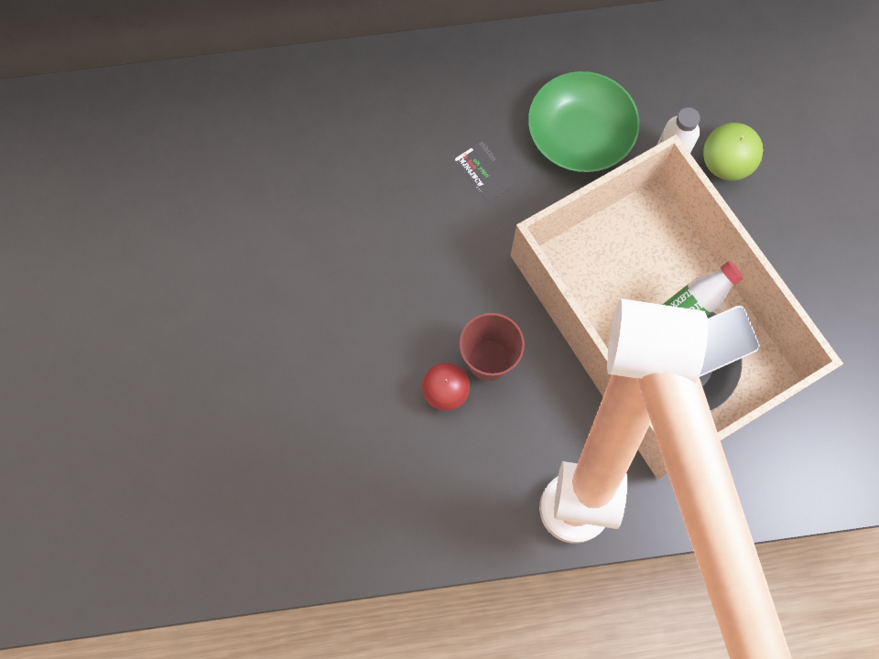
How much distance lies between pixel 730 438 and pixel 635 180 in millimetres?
388

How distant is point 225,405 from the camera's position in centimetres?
142.4

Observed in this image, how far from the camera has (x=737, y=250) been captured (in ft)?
4.594

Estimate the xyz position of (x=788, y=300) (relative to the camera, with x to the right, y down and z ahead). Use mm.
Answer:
(459, -38, 1342)

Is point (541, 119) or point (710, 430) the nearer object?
point (710, 430)

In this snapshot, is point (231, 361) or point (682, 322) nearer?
point (682, 322)

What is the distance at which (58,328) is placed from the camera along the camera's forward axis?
145.5 cm

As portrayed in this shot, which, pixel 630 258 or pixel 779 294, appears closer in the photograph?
pixel 779 294

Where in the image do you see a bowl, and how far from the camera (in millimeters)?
[583,122], 1541 millimeters

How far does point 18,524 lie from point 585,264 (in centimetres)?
86.5

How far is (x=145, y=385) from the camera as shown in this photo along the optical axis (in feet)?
4.699

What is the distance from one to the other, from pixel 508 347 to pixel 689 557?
0.989m

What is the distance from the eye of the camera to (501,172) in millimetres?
1522

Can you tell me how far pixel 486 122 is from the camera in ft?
5.071

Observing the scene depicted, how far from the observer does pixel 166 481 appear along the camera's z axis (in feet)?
4.577

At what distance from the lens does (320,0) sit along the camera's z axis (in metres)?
1.566

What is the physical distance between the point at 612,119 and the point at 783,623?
1.207 meters

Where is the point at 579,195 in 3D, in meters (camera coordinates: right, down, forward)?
(0.189, -0.182, 1.383)
